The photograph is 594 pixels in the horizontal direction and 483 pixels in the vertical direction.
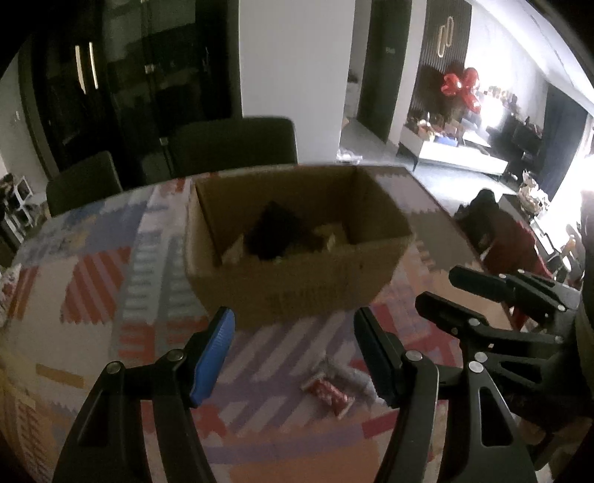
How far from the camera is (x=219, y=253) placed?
1.200 feet

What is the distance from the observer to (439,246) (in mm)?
418

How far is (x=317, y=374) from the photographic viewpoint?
0.833 feet

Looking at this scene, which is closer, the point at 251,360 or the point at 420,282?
the point at 251,360

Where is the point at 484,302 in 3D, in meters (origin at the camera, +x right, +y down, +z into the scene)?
(0.378, 0.098, 0.329)

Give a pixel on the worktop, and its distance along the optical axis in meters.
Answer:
[111,297], 0.313 meters

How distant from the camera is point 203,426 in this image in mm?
211

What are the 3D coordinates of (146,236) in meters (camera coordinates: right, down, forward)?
(-0.310, -0.034, 0.407)

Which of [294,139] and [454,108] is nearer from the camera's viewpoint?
[294,139]

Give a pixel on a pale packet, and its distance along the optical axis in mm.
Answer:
(347, 373), 254 mm

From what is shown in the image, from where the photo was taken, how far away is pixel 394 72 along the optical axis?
1.911 meters

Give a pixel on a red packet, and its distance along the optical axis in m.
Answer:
(328, 395), 0.233 m

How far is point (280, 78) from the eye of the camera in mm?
958

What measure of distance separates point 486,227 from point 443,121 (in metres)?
2.205

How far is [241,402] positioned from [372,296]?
233 mm

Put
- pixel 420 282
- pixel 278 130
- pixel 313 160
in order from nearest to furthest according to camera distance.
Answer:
pixel 420 282
pixel 278 130
pixel 313 160

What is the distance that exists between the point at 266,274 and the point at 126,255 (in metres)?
0.363

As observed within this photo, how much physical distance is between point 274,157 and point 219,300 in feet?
1.628

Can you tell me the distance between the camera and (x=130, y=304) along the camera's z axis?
0.310 m

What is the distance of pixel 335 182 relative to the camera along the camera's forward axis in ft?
1.032

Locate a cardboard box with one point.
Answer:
(297, 256)
